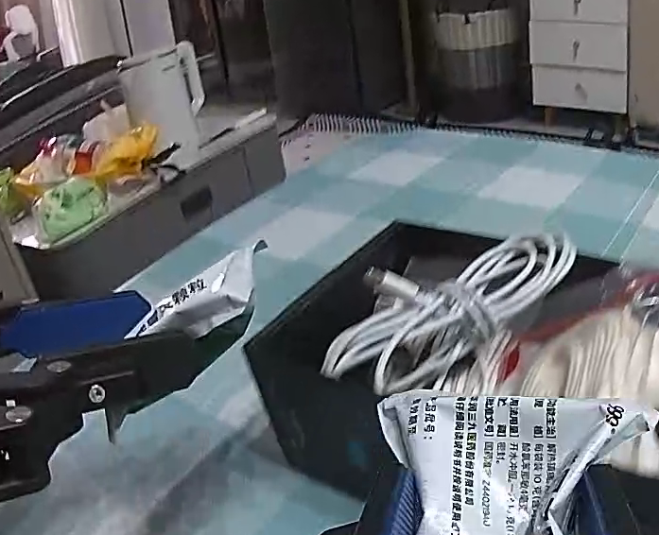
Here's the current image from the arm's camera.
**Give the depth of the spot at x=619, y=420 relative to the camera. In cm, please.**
Around 11 cm.

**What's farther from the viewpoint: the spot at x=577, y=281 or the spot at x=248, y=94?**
That would be the spot at x=248, y=94.

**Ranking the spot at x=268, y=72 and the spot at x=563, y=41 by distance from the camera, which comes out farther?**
That would be the spot at x=268, y=72.

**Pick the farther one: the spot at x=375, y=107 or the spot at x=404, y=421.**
The spot at x=375, y=107 is farther.

